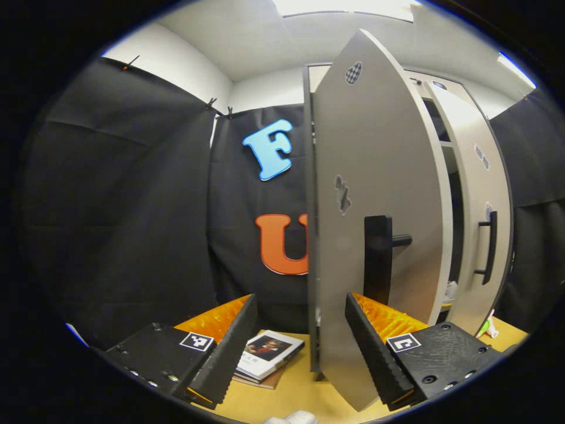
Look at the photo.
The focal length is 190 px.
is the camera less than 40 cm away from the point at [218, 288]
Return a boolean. false
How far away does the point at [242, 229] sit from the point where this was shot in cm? 86.8
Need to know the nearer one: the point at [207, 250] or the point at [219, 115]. point at [207, 250]
